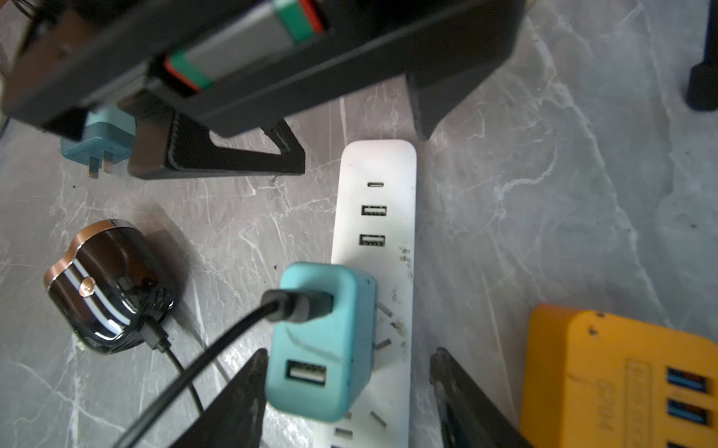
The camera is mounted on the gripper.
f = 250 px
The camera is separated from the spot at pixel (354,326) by 7.3 centimeters.
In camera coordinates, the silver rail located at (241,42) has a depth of 4.1 centimeters.
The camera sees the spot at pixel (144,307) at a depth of 14.1 centimeters.
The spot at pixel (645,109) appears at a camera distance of 13.5 centimeters.
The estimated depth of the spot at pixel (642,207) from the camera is 12.6 centimeters.
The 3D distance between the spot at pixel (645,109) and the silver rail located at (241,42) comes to 20.2 centimeters.
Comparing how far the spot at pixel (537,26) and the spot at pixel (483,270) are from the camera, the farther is the spot at pixel (537,26).
